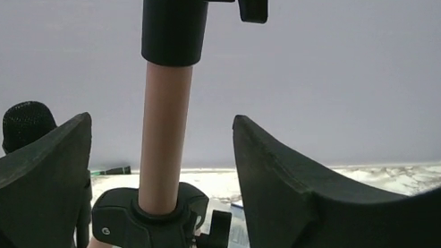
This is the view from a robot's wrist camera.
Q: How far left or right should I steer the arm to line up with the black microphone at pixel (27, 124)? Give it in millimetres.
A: Left: 119 millimetres
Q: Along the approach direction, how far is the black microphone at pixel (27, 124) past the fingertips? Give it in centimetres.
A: 7.8 centimetres
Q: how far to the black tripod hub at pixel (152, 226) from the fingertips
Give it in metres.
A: 0.050 metres
